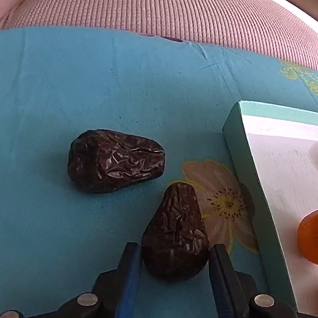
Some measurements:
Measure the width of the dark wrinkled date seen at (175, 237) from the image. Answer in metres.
0.031m.
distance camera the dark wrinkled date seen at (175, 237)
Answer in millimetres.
117mm.
